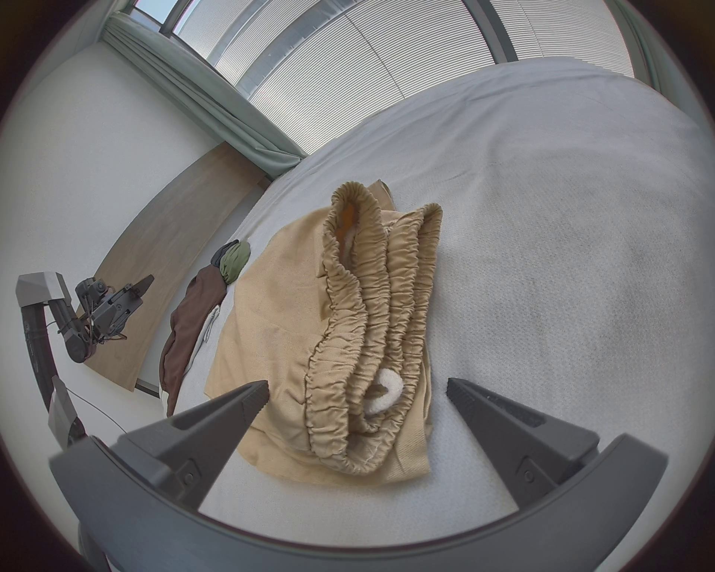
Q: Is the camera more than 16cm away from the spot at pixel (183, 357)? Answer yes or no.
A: Yes
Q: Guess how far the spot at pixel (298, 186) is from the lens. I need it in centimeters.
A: 55cm
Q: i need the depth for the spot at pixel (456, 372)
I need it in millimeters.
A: 82mm
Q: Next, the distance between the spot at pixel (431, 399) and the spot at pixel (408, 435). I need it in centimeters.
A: 2cm
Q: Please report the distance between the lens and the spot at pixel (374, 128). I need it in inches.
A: 20in
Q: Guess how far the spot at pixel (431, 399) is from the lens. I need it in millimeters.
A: 82mm
